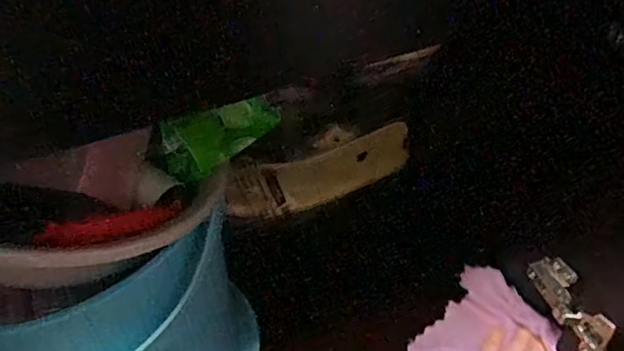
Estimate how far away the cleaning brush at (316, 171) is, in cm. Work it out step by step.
Edges: (226, 203), (407, 148)
Real span across the line of sight ≈ 25.4 cm
Span in pixels = √((407 - 226)² + (203 - 148)²) = 189 px
Focal length ≈ 550 px
Distance from the camera = focal length × real span / span in pixels = 550 × 25.4 / 189 = 73.9 cm
